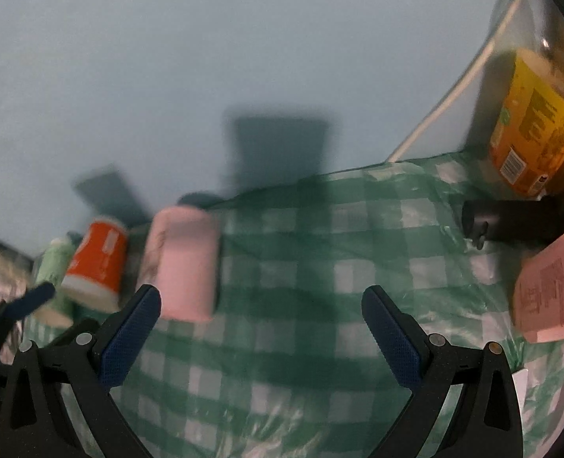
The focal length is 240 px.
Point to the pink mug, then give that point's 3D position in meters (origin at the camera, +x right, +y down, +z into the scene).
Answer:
(185, 263), at (-0.077, 0.028, 0.182)

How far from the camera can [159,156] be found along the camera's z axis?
0.672ft

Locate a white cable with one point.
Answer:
[448,98]

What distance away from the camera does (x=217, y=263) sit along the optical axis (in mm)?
241

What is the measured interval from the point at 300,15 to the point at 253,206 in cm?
19.2

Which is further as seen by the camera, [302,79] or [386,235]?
[386,235]

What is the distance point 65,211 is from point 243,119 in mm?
314

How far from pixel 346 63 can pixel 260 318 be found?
0.22 m

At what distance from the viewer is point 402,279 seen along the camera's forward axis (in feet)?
0.62

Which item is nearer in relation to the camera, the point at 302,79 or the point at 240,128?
the point at 302,79

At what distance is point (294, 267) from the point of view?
0.722ft

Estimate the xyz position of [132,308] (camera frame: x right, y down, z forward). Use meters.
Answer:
(-0.059, 0.033, 0.080)

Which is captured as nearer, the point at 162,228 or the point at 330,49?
the point at 330,49

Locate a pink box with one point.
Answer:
(550,287)

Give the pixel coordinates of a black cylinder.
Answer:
(515, 224)

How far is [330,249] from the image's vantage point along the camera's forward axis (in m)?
0.22

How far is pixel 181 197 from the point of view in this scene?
0.27 m

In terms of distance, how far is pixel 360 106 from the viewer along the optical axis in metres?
0.17

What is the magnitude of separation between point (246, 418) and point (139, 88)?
11.35 inches

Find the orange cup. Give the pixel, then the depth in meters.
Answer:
(97, 263), 0.216 meters

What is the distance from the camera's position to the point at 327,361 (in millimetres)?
177

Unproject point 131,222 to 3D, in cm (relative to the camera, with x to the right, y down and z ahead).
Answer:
(-21.7, -0.8, 30.4)
